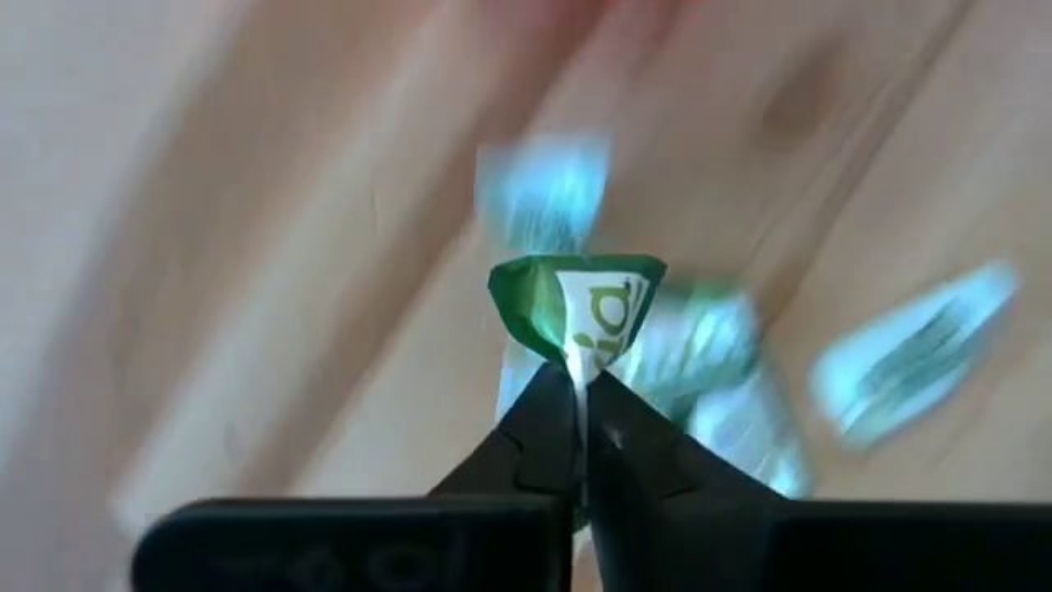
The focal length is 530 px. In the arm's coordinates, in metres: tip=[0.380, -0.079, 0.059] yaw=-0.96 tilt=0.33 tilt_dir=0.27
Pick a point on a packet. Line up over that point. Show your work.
Packet: pixel (579, 313)
Where the gripper would land: (542, 354)
Offset right in the image ≈ -0.002 m
Offset up in the image ≈ 0.018 m
Image right, in the arm's axes = (cos(yaw), sin(yaw)) = (cos(-0.96), sin(-0.96)) = (0.574, -0.819)
Image up, in the arm's axes = (-sin(yaw), cos(yaw)) = (0.819, 0.574)
Move = offset right × image right + offset up × image up = -0.002 × (0.574, -0.819) + 0.018 × (0.819, 0.574) = (0.014, 0.012) m
New position = tip + move = (0.380, -0.079) + (0.014, 0.012) = (0.394, -0.067) m
Distance to move = √(0.014² + 0.012²) = 0.018 m
Lined up already (within 0.02 m)? 0.018 < 0.02, so yes
